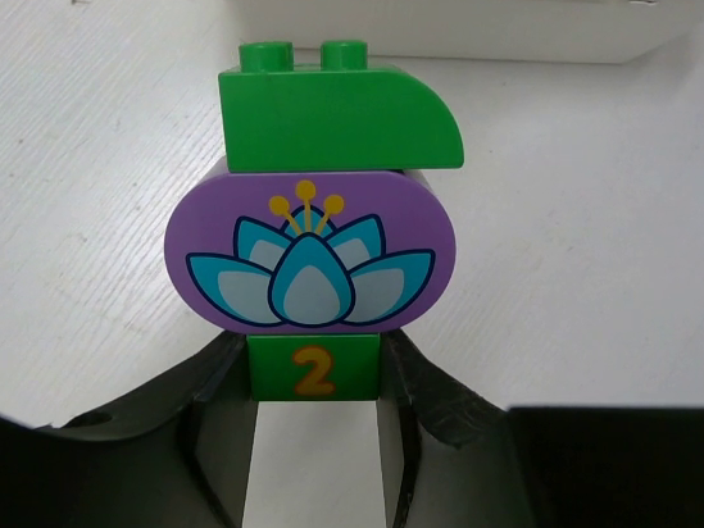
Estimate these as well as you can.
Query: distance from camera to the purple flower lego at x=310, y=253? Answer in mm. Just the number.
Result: 110
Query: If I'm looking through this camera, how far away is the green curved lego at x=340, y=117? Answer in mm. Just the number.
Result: 100
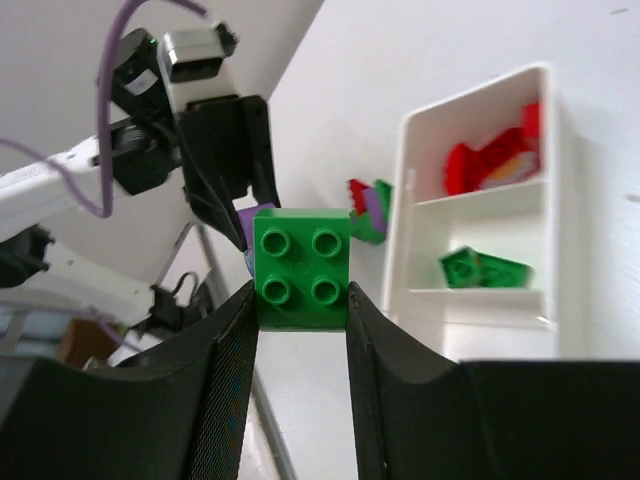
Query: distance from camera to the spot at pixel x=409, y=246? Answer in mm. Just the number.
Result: 382
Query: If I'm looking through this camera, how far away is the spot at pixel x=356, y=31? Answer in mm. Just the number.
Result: 679
